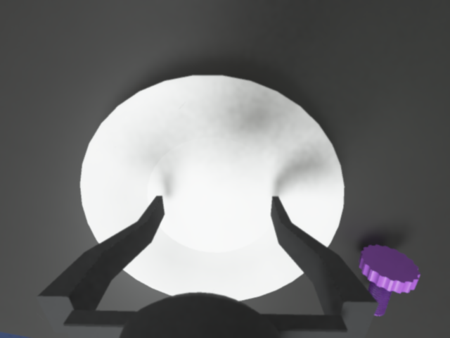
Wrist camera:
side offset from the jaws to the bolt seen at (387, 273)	12.9 cm right.
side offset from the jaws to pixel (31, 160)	14.2 cm left.
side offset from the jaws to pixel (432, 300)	21.4 cm right.
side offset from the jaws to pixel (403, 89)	12.1 cm right.
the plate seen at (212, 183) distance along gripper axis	1.2 cm.
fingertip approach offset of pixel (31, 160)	1.5 cm.
